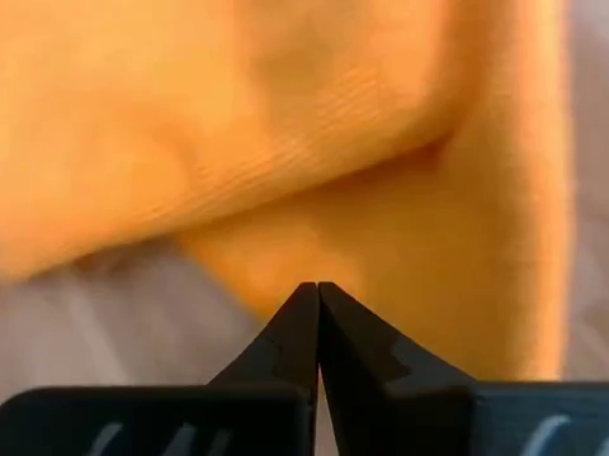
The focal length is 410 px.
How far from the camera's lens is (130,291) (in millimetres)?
135

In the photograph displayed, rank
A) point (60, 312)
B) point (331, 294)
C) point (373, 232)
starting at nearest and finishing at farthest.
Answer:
point (331, 294)
point (373, 232)
point (60, 312)

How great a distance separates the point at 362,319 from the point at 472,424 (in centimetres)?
4.5

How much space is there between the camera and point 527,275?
10.5 centimetres

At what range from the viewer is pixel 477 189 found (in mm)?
109

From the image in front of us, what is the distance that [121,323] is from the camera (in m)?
0.13

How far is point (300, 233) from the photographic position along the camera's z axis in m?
0.12

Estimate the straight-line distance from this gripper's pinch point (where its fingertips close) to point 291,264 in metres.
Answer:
0.02

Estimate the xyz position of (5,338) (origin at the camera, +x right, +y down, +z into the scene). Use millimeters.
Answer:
(-110, 41, 144)

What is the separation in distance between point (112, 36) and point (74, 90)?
23mm

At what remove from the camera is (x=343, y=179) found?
0.12 metres

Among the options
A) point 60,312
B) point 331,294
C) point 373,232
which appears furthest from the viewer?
point 60,312

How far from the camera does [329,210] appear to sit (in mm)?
123

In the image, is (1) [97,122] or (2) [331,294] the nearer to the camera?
(2) [331,294]

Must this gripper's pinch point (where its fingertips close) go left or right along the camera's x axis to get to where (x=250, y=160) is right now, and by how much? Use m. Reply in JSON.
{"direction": "left", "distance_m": 0.020}

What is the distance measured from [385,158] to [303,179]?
24 mm

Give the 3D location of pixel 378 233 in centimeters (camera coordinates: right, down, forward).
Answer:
(2.1, 0.2, 11.9)

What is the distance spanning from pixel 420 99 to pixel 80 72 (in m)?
0.11

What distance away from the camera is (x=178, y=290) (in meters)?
0.13

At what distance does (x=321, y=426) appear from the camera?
0.12 metres

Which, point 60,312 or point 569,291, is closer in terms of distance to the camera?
point 569,291

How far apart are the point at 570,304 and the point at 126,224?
0.12 meters

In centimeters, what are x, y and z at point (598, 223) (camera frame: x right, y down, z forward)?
(7.5, -0.1, 10.8)

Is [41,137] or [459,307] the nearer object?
[459,307]

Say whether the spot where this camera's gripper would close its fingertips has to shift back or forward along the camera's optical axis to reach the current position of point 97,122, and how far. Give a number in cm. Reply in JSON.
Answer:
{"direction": "forward", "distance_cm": 1.9}

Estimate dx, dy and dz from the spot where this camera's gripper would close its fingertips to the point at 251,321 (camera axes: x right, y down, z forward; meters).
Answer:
(-0.021, 0.010, 0.015)

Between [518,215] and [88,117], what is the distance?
0.427 feet
